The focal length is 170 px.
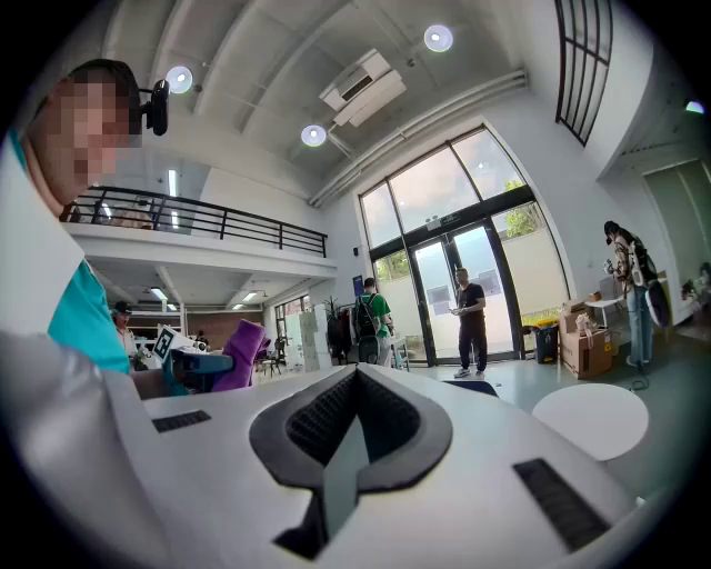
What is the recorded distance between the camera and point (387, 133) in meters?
3.060

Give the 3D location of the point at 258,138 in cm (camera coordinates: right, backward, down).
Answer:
(-233.5, -282.8, -336.8)

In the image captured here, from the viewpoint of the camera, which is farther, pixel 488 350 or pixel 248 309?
pixel 248 309

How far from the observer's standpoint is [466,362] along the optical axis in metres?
2.108

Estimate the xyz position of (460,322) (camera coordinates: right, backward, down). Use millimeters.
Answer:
(1479, -2194, 579)

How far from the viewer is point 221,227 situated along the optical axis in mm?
2457

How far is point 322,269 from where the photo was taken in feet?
12.610

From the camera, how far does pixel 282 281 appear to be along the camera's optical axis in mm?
4473

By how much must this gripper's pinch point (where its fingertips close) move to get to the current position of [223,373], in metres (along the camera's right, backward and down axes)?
(-0.205, -0.096, 0.090)

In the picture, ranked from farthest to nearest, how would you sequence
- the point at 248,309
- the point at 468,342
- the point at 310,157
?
the point at 248,309
the point at 310,157
the point at 468,342

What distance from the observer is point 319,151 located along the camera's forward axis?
12.004 ft

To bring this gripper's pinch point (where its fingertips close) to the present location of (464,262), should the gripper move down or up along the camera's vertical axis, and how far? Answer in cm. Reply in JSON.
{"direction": "up", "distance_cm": 39.7}

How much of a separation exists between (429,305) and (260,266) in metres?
3.135

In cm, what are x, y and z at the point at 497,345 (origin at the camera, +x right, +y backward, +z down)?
(222.2, -215.8, 99.7)

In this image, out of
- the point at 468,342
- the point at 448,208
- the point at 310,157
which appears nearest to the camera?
the point at 468,342

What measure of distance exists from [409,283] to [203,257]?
3.622 meters

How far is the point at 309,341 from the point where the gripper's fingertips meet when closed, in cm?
423.3

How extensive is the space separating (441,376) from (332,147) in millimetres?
5482

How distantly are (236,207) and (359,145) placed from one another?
10.702 feet

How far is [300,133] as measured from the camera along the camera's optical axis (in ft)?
10.107

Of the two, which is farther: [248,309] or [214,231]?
[248,309]

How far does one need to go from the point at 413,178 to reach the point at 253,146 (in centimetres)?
394.0

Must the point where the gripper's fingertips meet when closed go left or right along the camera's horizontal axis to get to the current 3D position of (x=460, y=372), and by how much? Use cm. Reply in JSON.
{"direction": "right", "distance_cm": 153.1}

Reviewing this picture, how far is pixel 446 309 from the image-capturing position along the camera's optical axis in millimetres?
2728

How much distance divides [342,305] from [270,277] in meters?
1.954

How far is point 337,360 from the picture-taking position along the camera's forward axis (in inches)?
120.95
